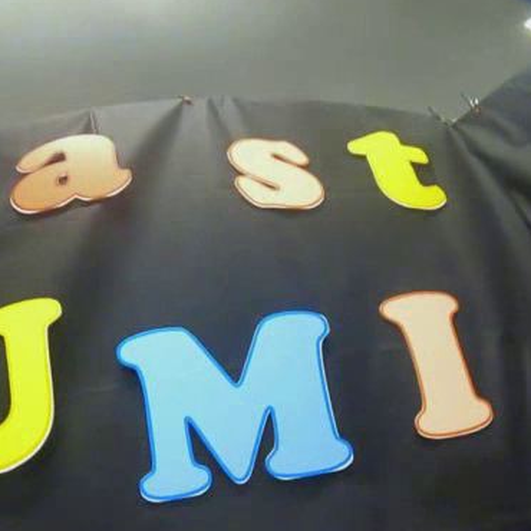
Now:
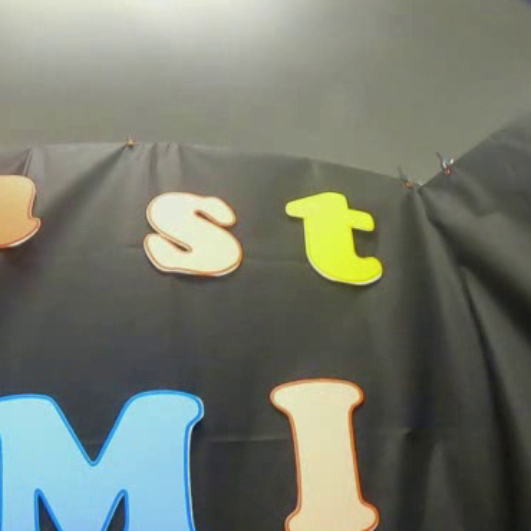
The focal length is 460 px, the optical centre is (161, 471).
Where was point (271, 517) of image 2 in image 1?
[402, 418]
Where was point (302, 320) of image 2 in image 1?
[389, 243]
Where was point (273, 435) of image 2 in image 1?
[389, 344]
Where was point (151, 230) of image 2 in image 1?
[238, 172]
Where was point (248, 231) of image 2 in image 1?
[321, 169]
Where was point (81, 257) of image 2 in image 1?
[178, 201]
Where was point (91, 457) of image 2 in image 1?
[233, 379]
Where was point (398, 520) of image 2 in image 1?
[507, 413]
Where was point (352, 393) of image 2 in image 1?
[449, 302]
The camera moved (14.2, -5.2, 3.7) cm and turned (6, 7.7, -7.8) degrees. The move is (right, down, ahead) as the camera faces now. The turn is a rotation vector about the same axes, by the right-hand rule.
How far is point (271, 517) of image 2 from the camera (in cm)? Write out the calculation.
Same point in image 1: (402, 418)
Lens distortion: too large to triangulate
Depth ~ 70.4 cm
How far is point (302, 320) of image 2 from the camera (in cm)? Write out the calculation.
Same point in image 1: (389, 243)
Lens distortion: too large to triangulate
Depth ~ 75.6 cm
